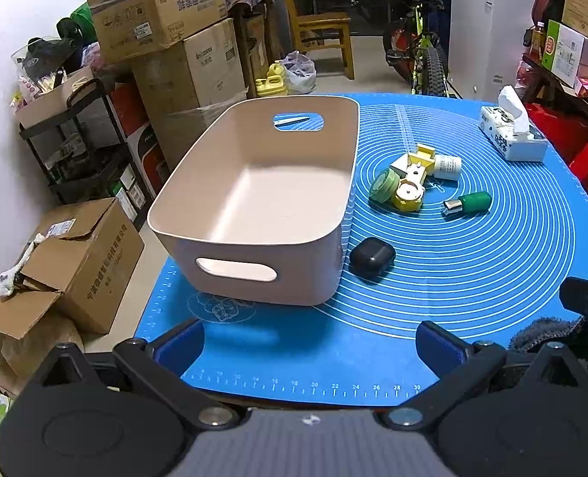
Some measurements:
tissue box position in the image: <508, 135>
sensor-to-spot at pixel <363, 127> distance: 60 centimeters.
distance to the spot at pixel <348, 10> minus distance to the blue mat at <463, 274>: 224 centimeters.
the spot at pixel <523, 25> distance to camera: 97 centimeters.
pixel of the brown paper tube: Brown paper tube not visible.
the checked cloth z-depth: No checked cloth visible.
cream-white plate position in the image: No cream-white plate in this image.
